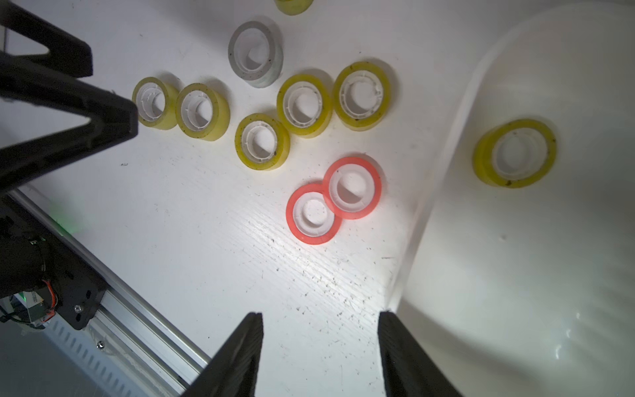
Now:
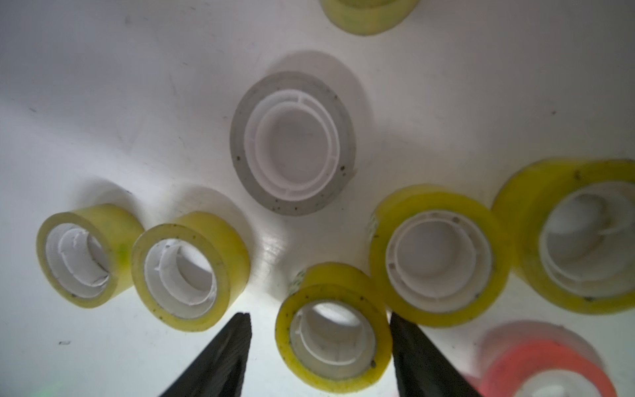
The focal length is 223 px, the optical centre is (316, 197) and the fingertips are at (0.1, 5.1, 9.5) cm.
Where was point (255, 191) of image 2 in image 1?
[235, 69]
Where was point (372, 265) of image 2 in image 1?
[277, 104]
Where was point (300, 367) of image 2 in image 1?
[243, 156]
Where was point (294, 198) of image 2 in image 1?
[250, 72]
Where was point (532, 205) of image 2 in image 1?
[338, 80]
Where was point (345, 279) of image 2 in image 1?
[267, 113]
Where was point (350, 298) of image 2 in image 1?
[268, 120]
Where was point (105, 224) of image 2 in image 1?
[167, 86]
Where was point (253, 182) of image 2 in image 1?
[234, 65]
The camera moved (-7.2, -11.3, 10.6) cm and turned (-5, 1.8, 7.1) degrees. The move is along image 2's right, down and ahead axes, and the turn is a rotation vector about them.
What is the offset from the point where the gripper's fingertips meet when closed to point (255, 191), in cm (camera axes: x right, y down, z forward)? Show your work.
In image 1: (235, 69)
Lens distortion: small, but non-square pixels can throw off triangulation
Depth by eye ≈ 8.8 cm
Right of the camera = (x − centre x) × depth ÷ focal length = (255 − 316) × 8.8 ÷ 223 = -2.4 cm
Down from the camera = (y − centre y) × depth ÷ focal length = (191 − 197) × 8.8 ÷ 223 = -0.2 cm
From the fingertips = (right, down, depth) − fingertips = (-2.4, -0.2, 8.8) − (0.1, 5.1, 9.5) = (-2.5, -5.3, -0.7) cm
Is that point where the fingertips would close? no
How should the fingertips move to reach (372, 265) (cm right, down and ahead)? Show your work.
In image 1: (277, 104)
Lens distortion: small, but non-square pixels can throw off triangulation
Depth by eye ≈ 8.6 cm
Right of the camera ≈ 2.2 cm
Down from the camera ≈ 2.4 cm
From the fingertips = (right, down, depth) − fingertips = (2.2, 2.4, 8.6) − (0.1, 5.1, 9.5) = (2.1, -2.7, -0.9) cm
Is that point where the fingertips would close? no
